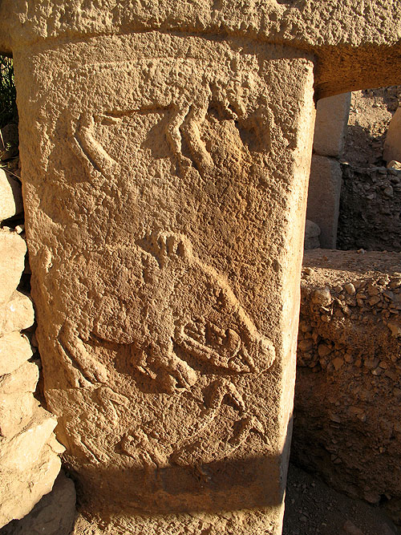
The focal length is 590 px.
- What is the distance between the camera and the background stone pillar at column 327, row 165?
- 4.87 m
